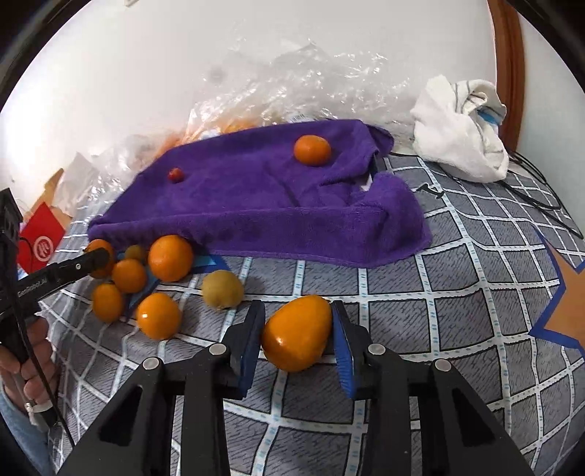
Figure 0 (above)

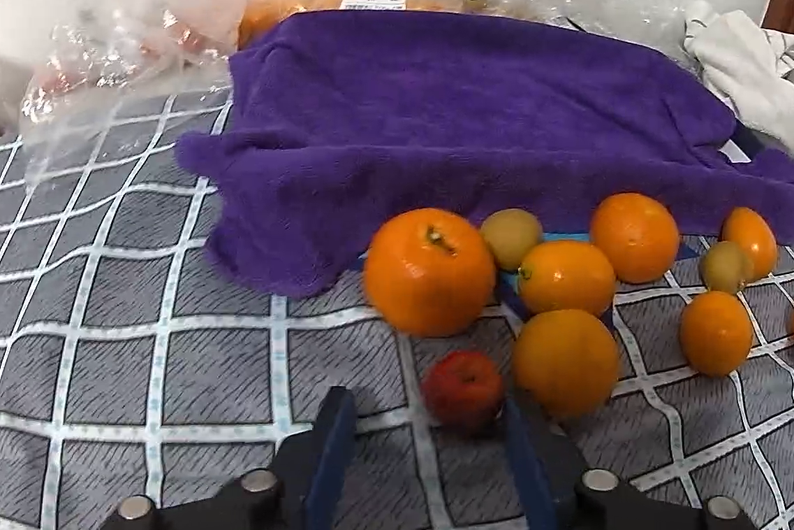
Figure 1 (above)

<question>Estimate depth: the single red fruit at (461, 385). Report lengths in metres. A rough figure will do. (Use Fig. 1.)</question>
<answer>0.11 meters</answer>
